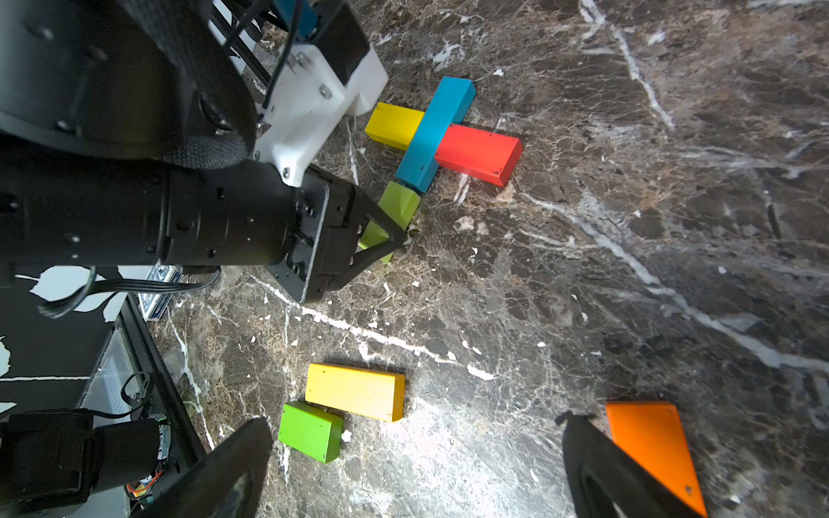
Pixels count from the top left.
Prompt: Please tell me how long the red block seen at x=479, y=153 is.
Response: 61 millimeters

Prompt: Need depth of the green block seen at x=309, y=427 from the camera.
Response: 242 millimeters

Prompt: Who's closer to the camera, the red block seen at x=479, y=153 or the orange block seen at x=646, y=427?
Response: The orange block

